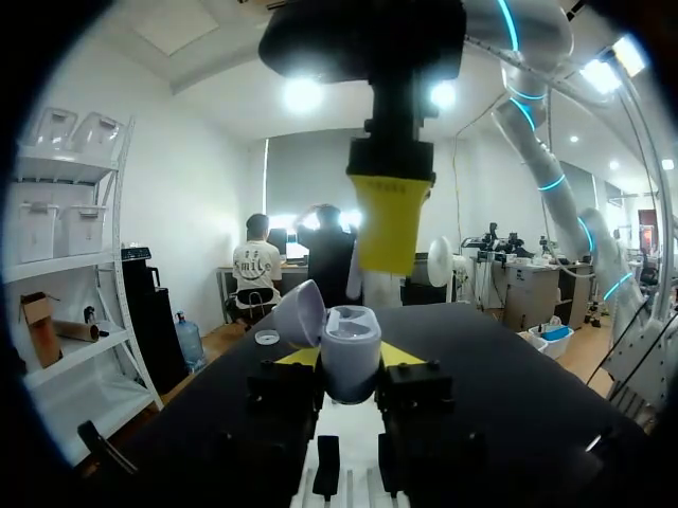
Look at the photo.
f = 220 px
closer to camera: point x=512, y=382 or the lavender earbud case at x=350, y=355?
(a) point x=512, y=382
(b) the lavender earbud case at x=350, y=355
b

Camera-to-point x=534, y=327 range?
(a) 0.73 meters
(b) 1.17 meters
b

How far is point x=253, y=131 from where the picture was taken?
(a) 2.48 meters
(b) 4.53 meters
a

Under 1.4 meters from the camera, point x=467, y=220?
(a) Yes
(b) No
b

